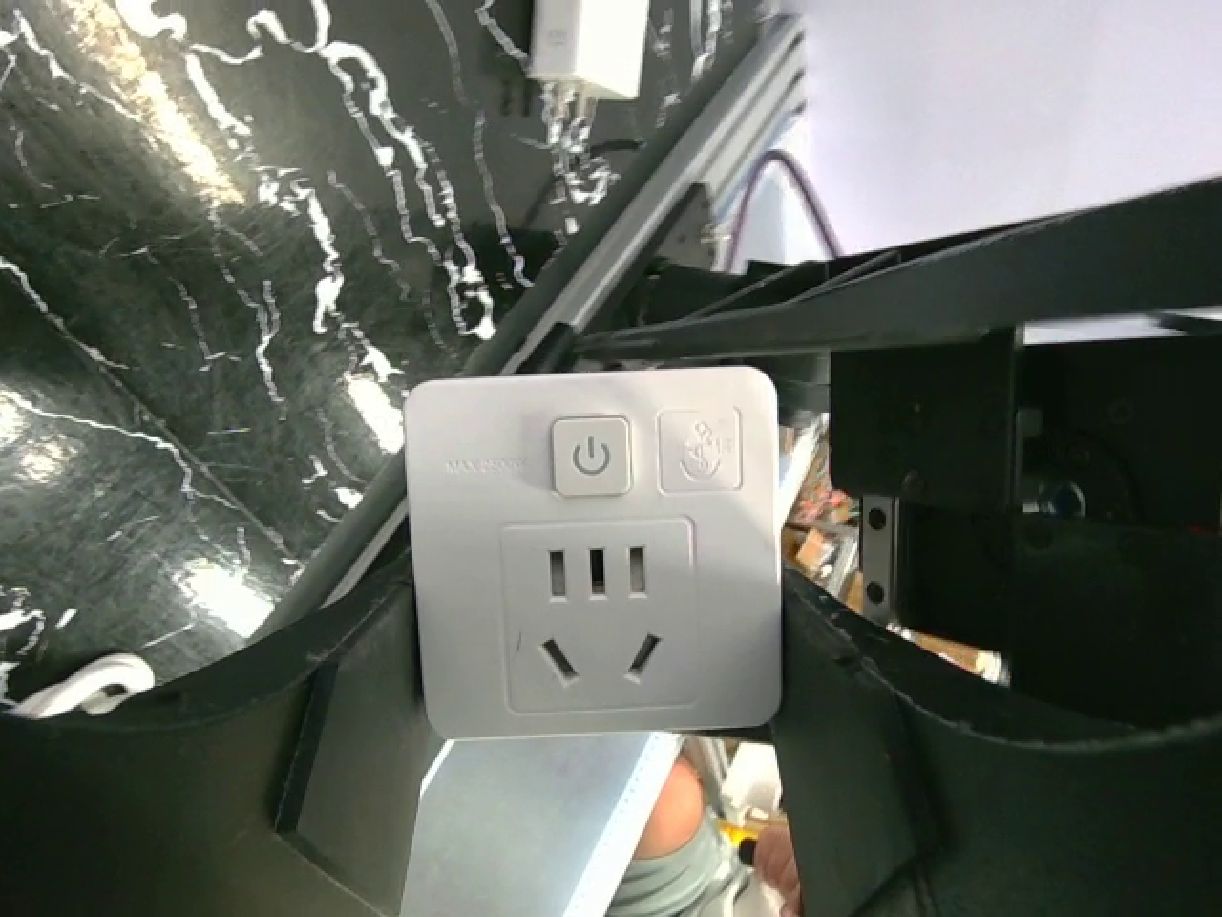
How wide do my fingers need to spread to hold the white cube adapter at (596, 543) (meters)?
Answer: about 0.057 meters
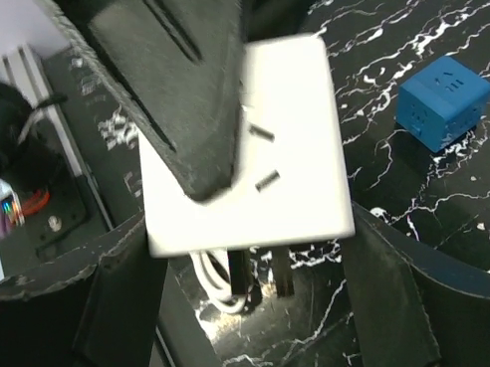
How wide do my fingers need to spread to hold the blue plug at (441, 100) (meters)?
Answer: about 0.078 meters
